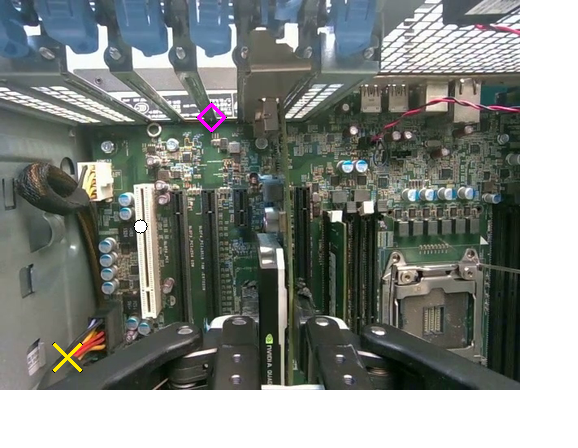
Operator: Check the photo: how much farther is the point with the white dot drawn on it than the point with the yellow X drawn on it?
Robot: Roughly 3.5 centimeters.
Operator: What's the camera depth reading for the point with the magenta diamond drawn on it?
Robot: Somewhere near 19.5 centimeters.
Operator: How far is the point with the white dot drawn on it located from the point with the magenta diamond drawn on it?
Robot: Around 8.1 centimeters, point to point.
